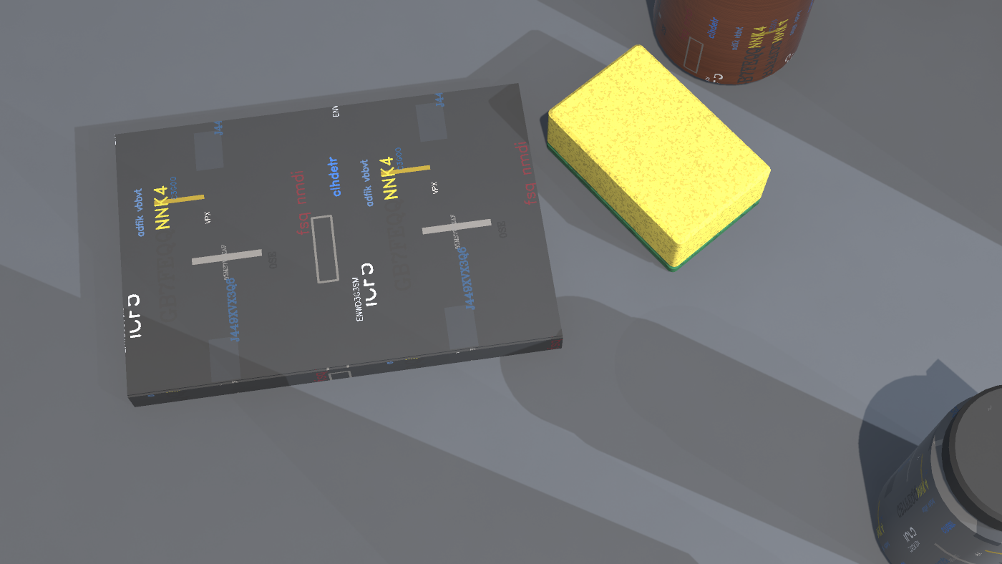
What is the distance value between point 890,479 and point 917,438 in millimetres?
43

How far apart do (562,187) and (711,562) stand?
0.22 metres

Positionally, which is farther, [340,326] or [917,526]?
[340,326]

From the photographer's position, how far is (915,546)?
67.3 centimetres

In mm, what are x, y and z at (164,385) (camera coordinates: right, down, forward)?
(-170, 52, 737)

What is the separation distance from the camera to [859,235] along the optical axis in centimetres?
78.8

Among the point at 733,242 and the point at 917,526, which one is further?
the point at 733,242

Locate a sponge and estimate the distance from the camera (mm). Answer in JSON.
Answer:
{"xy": [655, 157], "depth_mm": 763}

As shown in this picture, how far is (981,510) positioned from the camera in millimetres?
601

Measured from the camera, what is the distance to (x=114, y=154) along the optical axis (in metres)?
0.81

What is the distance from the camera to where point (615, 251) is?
30.87 inches

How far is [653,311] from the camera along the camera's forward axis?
0.77 m

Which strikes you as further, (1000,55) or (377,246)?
(1000,55)

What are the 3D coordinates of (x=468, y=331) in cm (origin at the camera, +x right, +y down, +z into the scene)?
(-1.7, 2.6, 74.9)

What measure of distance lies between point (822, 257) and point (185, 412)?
34.6 cm

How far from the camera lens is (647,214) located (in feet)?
2.47

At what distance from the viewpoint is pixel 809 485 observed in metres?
0.73

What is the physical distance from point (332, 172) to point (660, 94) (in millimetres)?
181
